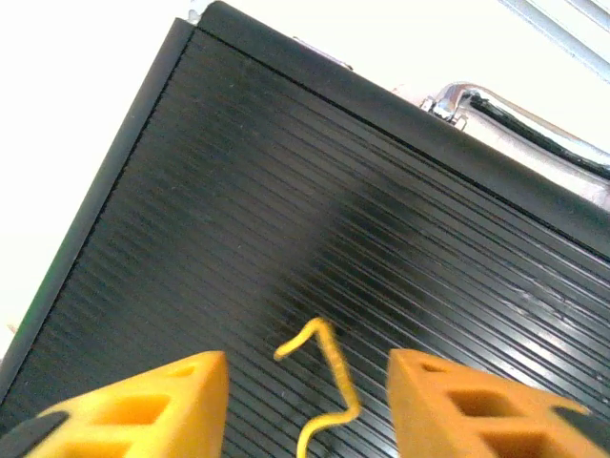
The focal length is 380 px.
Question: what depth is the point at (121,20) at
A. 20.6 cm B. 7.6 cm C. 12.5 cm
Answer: A. 20.6 cm

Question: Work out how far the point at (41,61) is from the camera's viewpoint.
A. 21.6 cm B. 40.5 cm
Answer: A. 21.6 cm

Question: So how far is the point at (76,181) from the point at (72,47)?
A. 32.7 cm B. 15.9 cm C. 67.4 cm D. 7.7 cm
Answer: D. 7.7 cm

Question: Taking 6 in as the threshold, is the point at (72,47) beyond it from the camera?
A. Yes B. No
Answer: A. Yes

